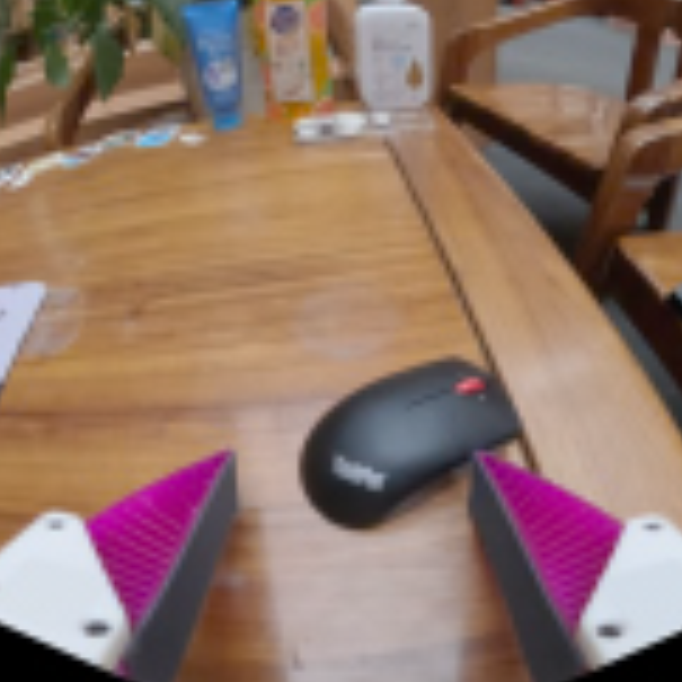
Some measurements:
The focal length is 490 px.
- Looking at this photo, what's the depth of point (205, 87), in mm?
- 505 mm, roughly.
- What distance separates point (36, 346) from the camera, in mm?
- Estimated at 284 mm.
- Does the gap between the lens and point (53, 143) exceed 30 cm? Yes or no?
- Yes.
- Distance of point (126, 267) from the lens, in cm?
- 34.2 cm or so.
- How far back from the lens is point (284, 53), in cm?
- Approximately 47.8 cm.
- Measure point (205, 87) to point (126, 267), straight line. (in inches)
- That's roughly 11.4 in.
